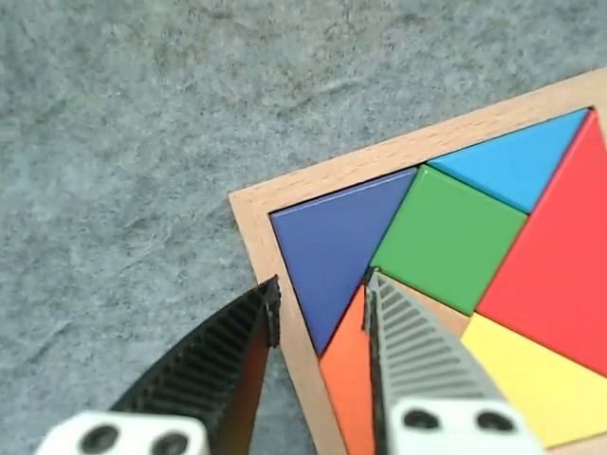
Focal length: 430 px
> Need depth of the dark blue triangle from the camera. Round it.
13 cm
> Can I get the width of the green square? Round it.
3 cm
